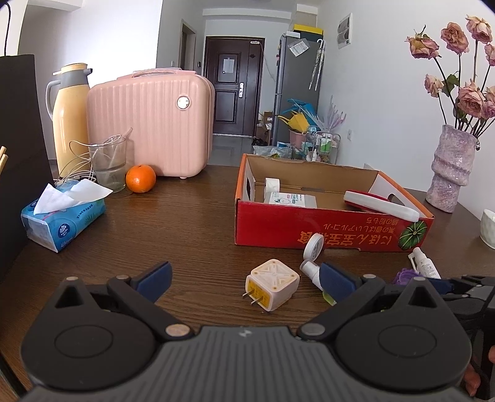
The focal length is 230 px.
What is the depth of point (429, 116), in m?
0.769
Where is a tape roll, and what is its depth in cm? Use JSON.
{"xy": [272, 186], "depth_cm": 42.8}
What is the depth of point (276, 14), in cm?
322.5
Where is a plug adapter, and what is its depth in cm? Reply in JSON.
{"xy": [272, 284], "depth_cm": 22.0}
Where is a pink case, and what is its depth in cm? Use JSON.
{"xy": [148, 124], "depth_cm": 44.5}
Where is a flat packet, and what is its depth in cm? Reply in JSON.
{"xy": [291, 198], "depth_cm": 37.1}
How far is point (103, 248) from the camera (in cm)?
28.5
